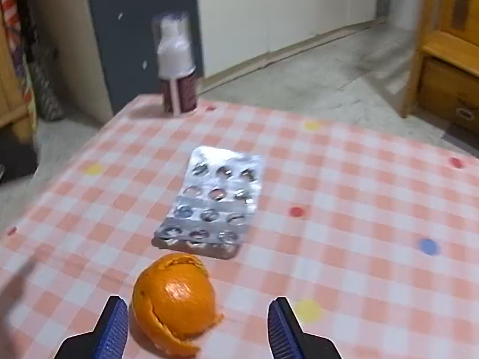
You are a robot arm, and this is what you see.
Question: Would the orange peel go between two walls 0.02m apart?
Answer: No.

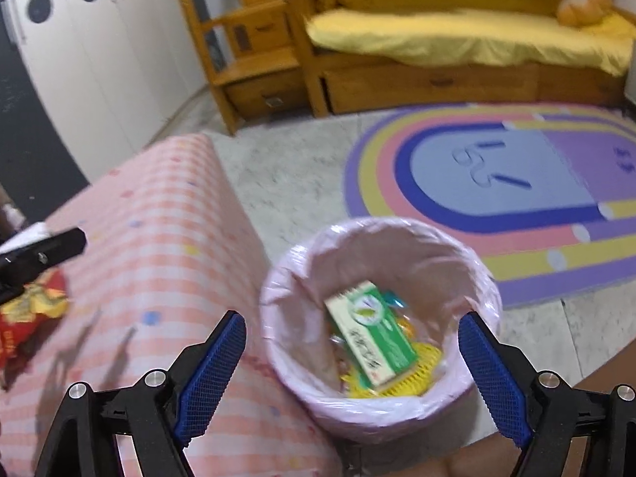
Question: Would the green medicine box go between two walls 0.05m apart?
Answer: No.

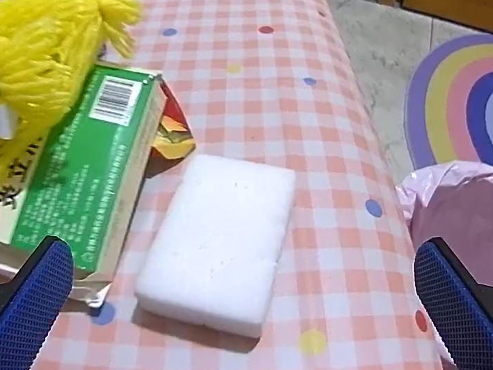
Question: Would the white foam block go between two walls 0.1m apart?
Answer: Yes.

